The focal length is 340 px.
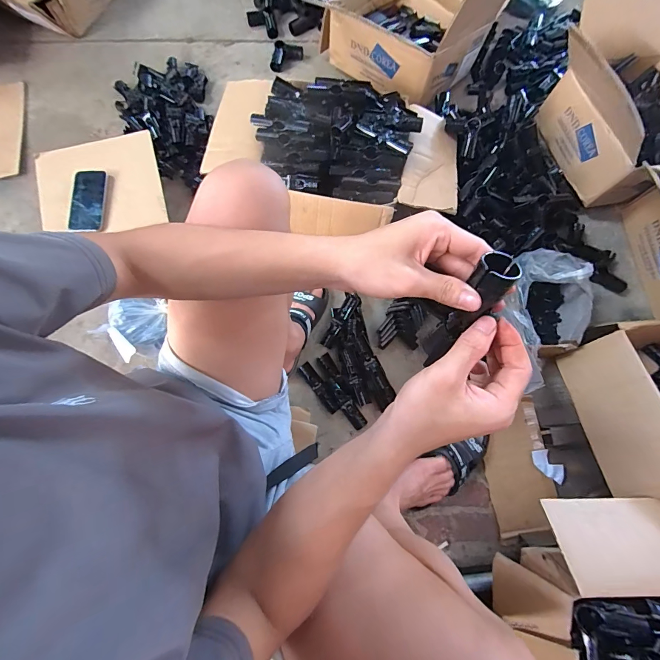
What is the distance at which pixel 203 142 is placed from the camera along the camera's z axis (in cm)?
86.9

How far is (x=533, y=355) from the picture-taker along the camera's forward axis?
28.50 inches

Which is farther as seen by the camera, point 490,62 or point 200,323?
point 490,62

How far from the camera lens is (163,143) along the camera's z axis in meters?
0.88

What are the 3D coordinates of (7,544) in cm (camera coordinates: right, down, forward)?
(-17.9, 11.9, 18.9)

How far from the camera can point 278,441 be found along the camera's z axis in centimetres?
50.0

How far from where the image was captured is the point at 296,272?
0.31 metres

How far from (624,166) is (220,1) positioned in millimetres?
1201

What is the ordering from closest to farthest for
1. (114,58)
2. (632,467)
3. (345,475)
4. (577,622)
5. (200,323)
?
(345,475) → (200,323) → (577,622) → (632,467) → (114,58)

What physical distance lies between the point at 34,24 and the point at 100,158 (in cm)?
57.3

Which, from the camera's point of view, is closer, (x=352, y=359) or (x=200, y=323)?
(x=200, y=323)

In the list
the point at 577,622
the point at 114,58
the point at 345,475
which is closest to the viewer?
the point at 345,475

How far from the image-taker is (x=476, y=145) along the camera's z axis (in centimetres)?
81.0

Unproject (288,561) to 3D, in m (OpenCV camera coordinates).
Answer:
(-0.038, 0.208, 0.305)

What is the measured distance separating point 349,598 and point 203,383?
0.31 m

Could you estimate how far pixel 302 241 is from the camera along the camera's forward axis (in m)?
0.30

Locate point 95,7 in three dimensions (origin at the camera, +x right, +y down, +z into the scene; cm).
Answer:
(-67.8, -93.1, 97.9)

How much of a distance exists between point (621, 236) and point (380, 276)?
1003 millimetres

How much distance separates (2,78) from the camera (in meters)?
0.97

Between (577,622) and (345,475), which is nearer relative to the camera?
(345,475)

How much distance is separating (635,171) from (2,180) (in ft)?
5.03

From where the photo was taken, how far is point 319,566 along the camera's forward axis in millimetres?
306

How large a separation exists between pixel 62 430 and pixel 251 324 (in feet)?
0.80
